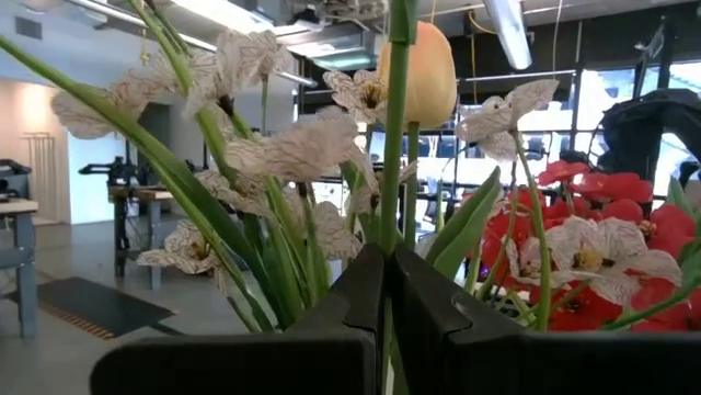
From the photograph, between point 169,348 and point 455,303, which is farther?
point 455,303

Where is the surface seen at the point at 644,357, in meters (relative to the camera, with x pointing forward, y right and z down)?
(0.035, 0.029, 0.016)

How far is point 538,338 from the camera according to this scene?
35mm

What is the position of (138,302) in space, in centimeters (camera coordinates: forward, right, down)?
(280.7, -171.9, 80.7)

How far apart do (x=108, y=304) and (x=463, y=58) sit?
4227 millimetres

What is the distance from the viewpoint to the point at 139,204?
334.6 centimetres

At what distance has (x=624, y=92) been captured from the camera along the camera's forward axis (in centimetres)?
337.3

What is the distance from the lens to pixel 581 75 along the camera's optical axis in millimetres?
3522

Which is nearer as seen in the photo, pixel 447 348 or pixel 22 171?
pixel 447 348

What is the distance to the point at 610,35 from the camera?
3418 mm

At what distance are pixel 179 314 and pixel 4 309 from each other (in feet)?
3.710

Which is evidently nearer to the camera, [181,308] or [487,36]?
[181,308]

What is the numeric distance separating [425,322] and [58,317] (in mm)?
3299

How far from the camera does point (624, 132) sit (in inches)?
22.58

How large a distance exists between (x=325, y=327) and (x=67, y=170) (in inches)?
207.95

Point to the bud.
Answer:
(417,71)

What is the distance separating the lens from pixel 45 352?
2.044 metres

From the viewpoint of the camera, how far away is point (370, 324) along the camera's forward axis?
0.061 metres
